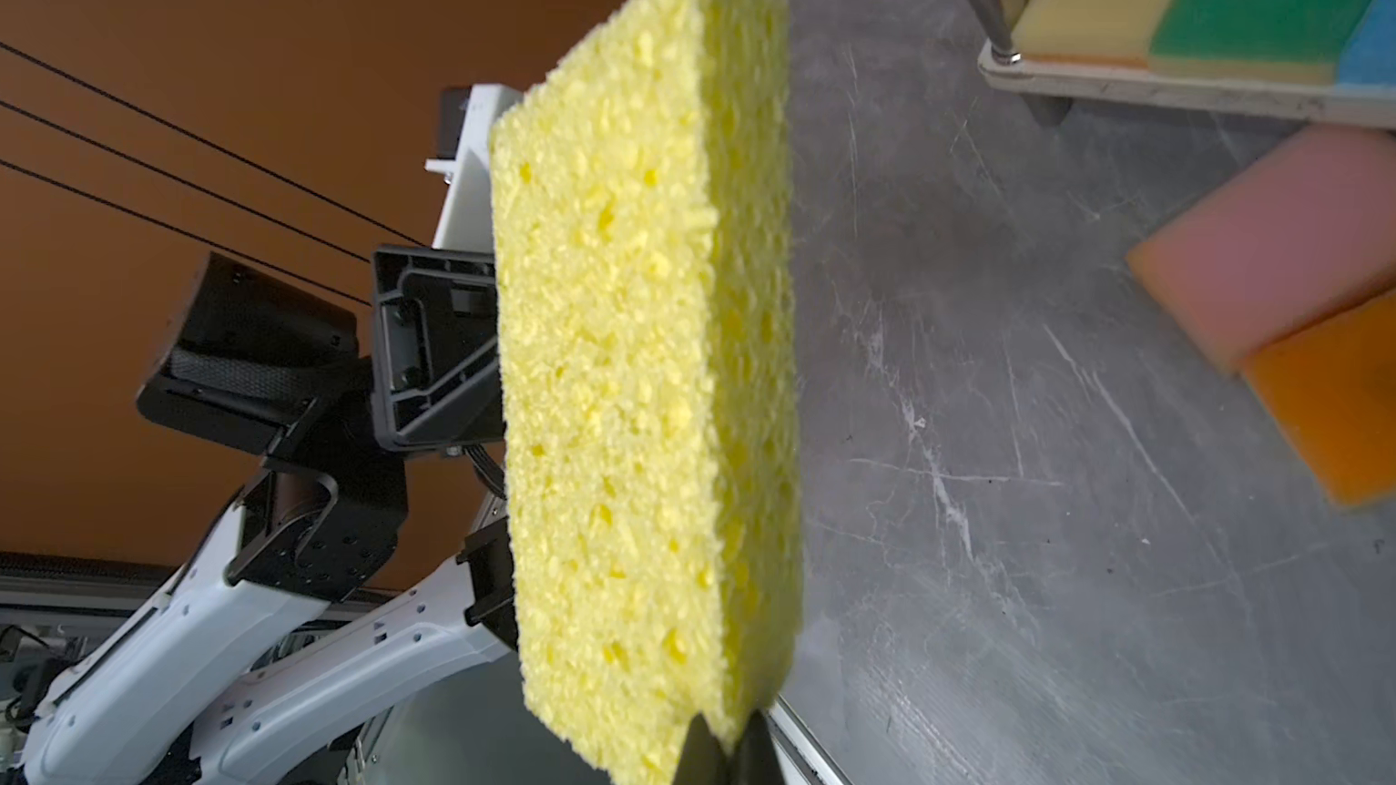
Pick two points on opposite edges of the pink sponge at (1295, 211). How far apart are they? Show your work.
True size: about 7.5 cm
Opposite edges: (1262, 158), (1353, 304)
Size in pixels = sqrt((1353 - 1262)^2 + (304 - 158)^2) = 172 px
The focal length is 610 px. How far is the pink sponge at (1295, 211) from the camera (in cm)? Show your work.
Depth = focal length * true size / size in pixels = 610 * 7.5 / 172 = 26.6 cm
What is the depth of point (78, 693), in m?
0.33
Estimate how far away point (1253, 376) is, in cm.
27.9
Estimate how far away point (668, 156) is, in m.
0.08
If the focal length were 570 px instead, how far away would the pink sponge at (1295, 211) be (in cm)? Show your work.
Depth = focal length * true size / size in pixels = 570 * 7.5 / 172 = 24.9 cm
